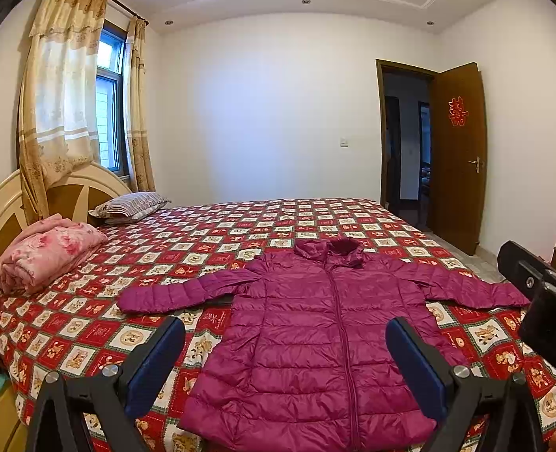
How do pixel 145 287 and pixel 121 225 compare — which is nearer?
pixel 145 287

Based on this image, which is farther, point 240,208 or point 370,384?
point 240,208

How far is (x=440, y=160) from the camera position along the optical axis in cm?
239.4

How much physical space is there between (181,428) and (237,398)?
96 millimetres

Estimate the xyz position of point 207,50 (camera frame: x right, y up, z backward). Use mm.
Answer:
(-779, 1950, -2092)

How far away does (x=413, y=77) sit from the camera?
7.513 ft

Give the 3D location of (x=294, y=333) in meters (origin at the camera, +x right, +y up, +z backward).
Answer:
(0.029, -0.189, -0.398)

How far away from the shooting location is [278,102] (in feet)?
7.56

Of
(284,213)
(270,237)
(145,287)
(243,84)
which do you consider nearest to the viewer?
(145,287)

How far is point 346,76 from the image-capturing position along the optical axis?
2.20 meters

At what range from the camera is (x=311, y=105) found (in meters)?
2.31

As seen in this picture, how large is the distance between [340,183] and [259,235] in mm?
1789

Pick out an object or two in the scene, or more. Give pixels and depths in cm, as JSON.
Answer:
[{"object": "bed", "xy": [85, 324], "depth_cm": 41.6}]

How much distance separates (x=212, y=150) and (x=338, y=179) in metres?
1.38

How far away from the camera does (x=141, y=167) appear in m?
1.96

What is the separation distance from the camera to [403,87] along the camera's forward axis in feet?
11.41

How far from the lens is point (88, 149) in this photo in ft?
4.27

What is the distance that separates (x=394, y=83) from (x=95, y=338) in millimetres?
4867
